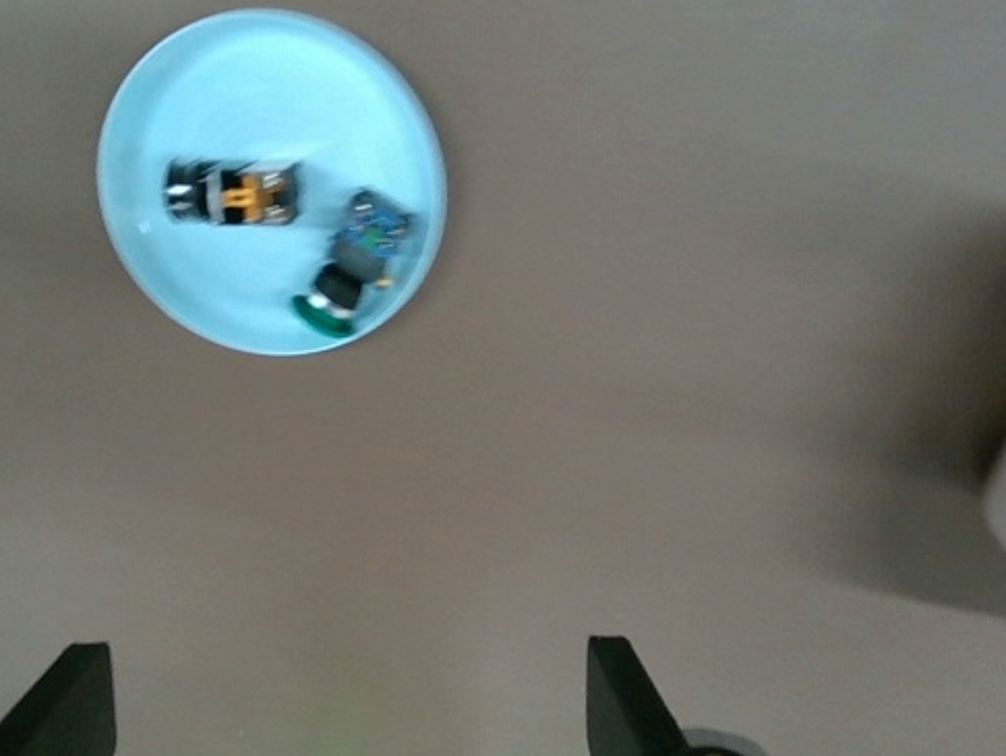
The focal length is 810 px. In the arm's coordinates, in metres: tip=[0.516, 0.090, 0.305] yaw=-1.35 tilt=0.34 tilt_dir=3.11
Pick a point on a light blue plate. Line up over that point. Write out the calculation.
Light blue plate: pixel (245, 83)
Where the gripper would land: (432, 243)
Error right in the image ≈ -0.099 m
Error up in the image ≈ 0.082 m
Image right, in the arm's axes = (cos(yaw), sin(yaw)) = (cos(-1.35), sin(-1.35)) = (0.219, -0.976)
Image up, in the arm's axes = (-sin(yaw), cos(yaw)) = (0.976, 0.219)
Move = error right × image right + error up × image up = -0.099 × (0.219, -0.976) + 0.082 × (0.976, 0.219) = (0.058, 0.115) m
Target = tip + move = (0.516, 0.090) + (0.058, 0.115) = (0.574, 0.205) m
Length of the move = √(0.058² + 0.115²) = 0.129 m
Lined up before moving (within 0.02 m)? 0.129 ≥ 0.02, so no
